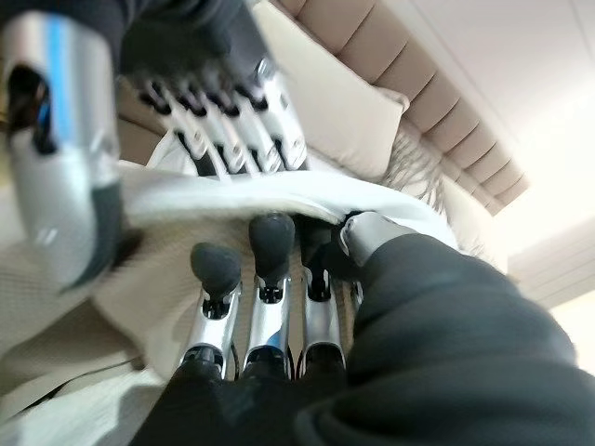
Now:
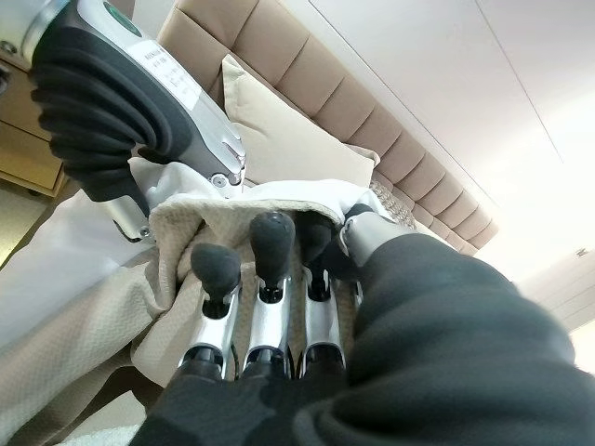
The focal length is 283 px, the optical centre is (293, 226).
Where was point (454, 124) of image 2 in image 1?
[495, 63]
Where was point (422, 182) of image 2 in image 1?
[453, 131]
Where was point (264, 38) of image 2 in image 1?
out of view
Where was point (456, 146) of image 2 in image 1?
[494, 90]
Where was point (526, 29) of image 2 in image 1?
out of view
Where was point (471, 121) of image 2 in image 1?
[516, 59]
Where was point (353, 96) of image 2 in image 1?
[385, 27]
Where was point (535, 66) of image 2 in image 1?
out of view
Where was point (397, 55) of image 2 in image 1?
out of view
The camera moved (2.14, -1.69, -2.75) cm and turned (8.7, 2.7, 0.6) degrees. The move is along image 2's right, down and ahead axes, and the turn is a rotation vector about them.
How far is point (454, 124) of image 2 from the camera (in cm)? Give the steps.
Same point in image 1: (495, 63)
Lens distortion: small
Without the rotation = (495, 63) rotated by (-8.7, -2.7, -0.6) degrees = (461, 118)
Parallax in x = 461 - 454 = 7 px, too small to triangulate
Depth ≈ 136.2 cm
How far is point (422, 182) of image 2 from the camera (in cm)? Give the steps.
Same point in image 1: (453, 131)
Lens distortion: small
Without the rotation = (453, 131) rotated by (-8.7, -2.7, -0.6) degrees = (430, 177)
Parallax in x = 430 - 422 = 8 px, too small to triangulate
Depth ≈ 137.1 cm
